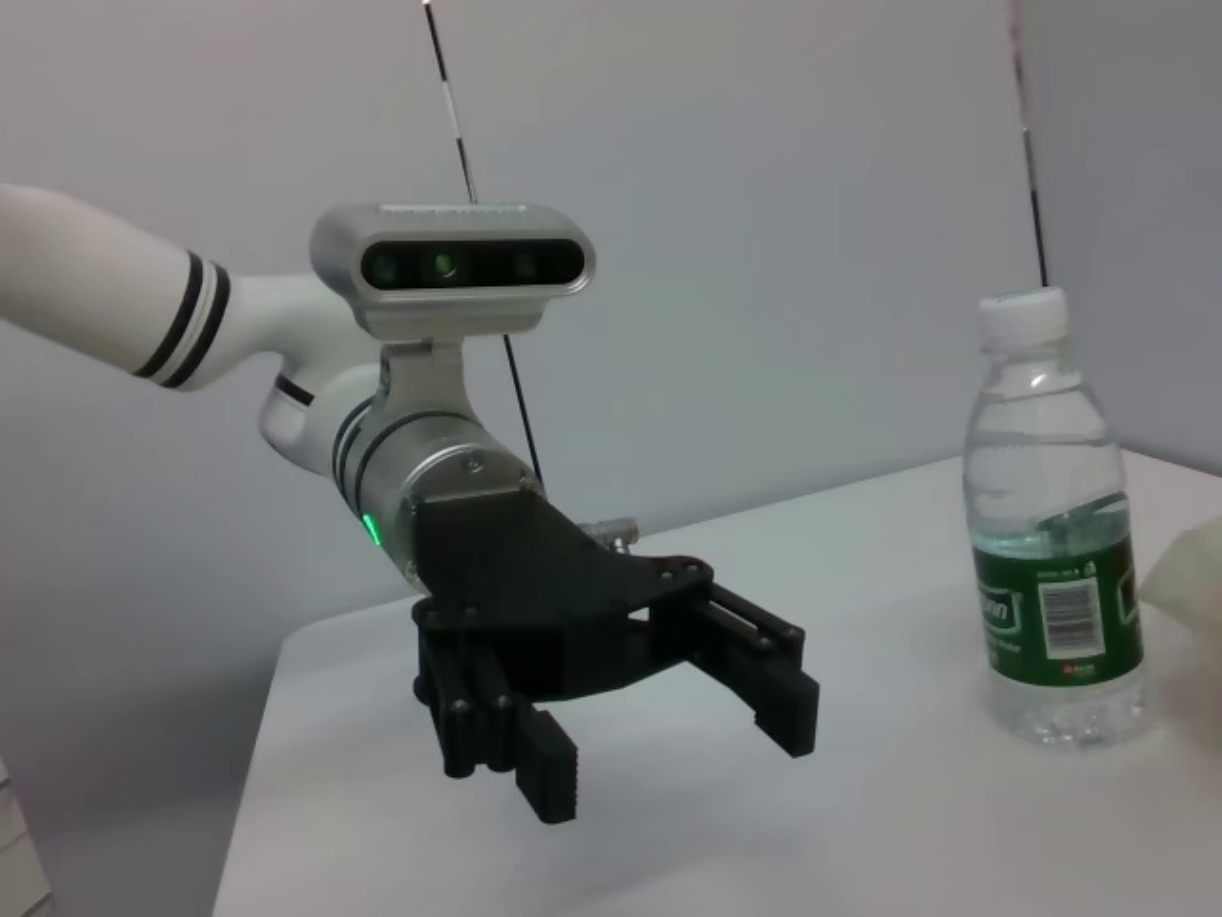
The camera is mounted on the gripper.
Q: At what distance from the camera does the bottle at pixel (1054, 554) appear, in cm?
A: Looks like 43.9 cm.
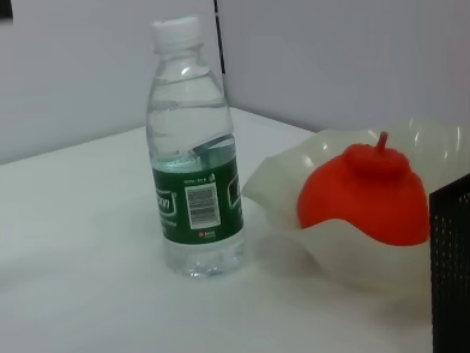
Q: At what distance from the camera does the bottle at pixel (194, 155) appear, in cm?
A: Looks like 48.3 cm.
